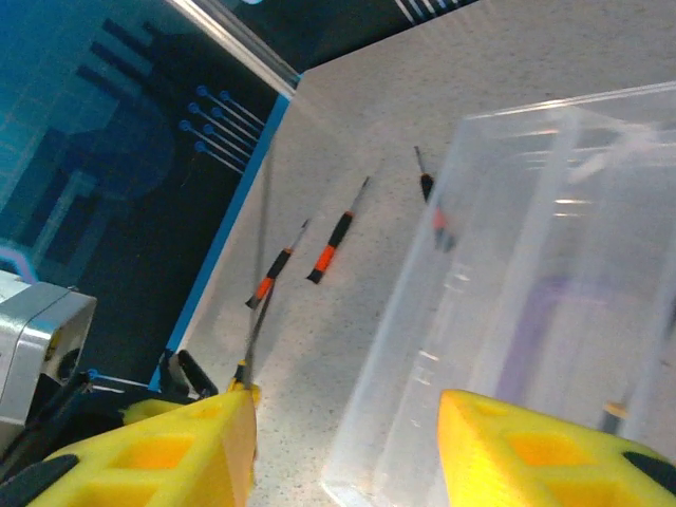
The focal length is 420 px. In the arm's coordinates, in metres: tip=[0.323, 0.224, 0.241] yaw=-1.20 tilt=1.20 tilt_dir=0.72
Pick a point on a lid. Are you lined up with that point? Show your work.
Lid: pixel (528, 275)
Going straight down, the gripper lands at: (613, 488)
Offset right in the image ≈ 0.018 m (measured parallel to the ground, though from here the point appears left of the landing spot)
Offset up in the image ≈ 0.083 m
Image right, in the arm's axes = (cos(yaw), sin(yaw)) = (cos(-1.20), sin(-1.20)) = (0.362, -0.932)
Image up, in the arm's axes = (-sin(yaw), cos(yaw)) = (0.932, 0.362)
Move = offset right × image right + offset up × image up = 0.018 × (0.362, -0.932) + 0.083 × (0.932, 0.362) = (0.084, 0.013) m
New position = tip + move = (0.323, 0.224) + (0.084, 0.013) = (0.407, 0.237) m
Length of the move = √(0.084² + 0.013²) = 0.085 m
Lined up (within 0.02 m)? 0.085 ≥ 0.02, so no
